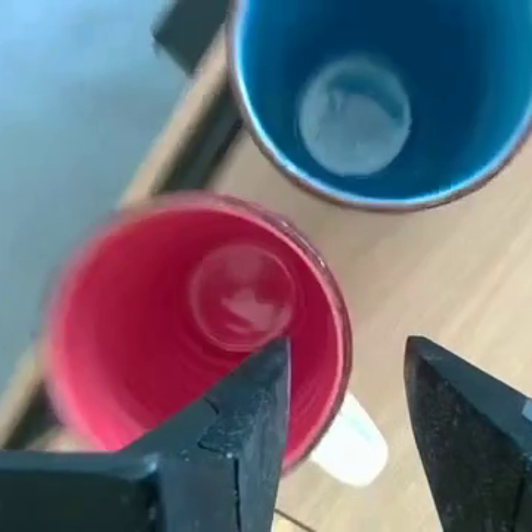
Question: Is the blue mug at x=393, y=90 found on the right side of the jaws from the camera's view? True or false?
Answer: True

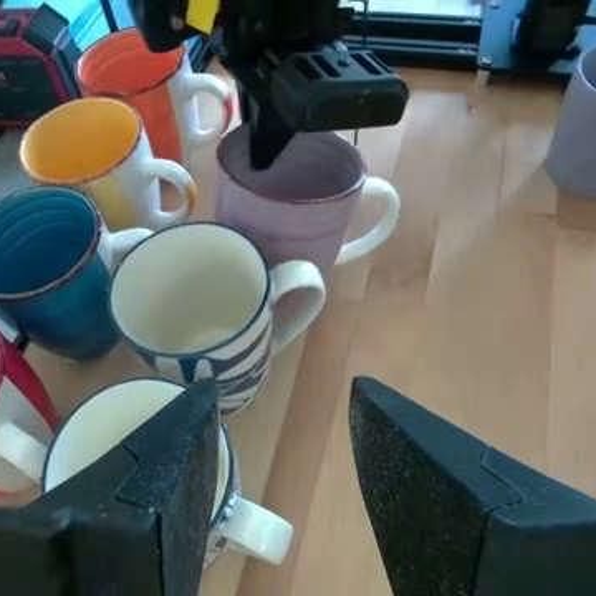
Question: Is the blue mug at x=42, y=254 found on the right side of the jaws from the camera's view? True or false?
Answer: False

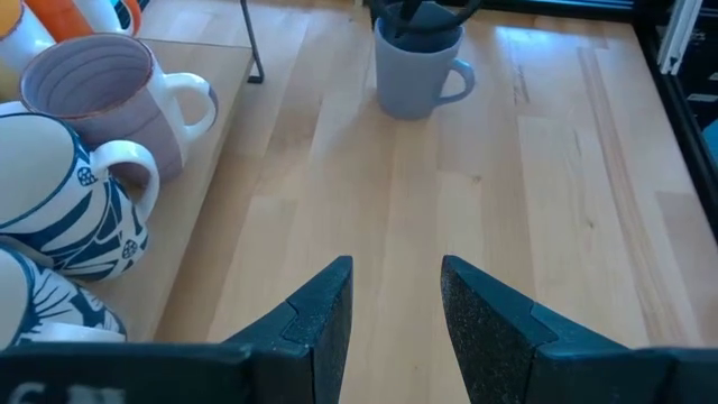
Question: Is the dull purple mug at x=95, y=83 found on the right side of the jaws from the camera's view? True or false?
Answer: False

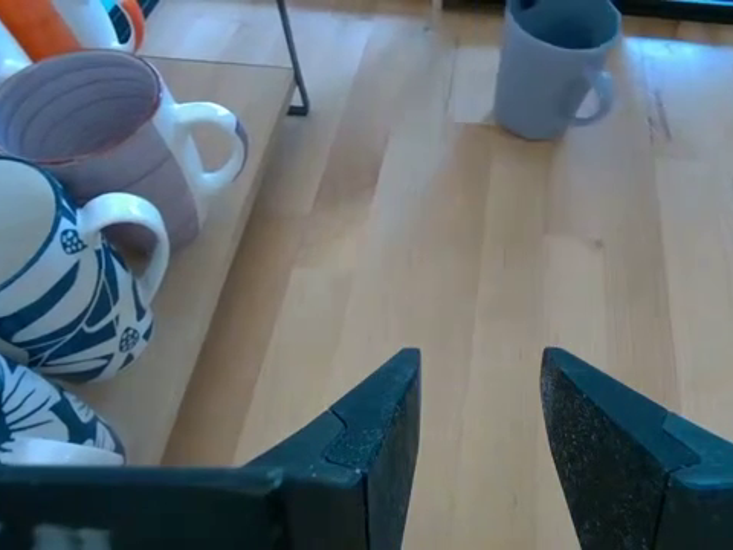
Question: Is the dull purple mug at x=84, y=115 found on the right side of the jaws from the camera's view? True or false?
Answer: False

